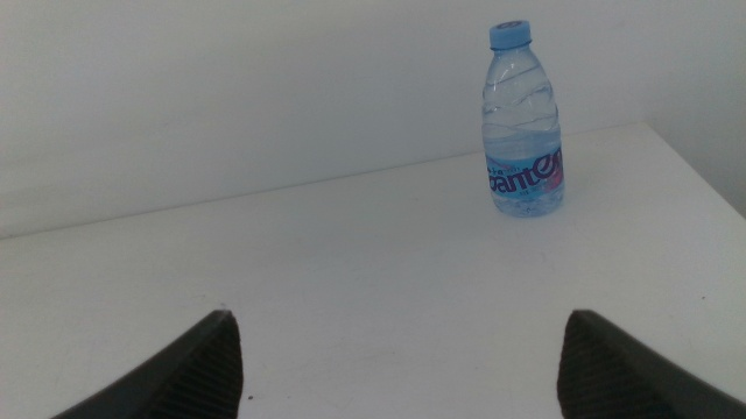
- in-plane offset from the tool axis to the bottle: Right by 112 mm and up by 3 mm.
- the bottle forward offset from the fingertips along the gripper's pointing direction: 333 mm.
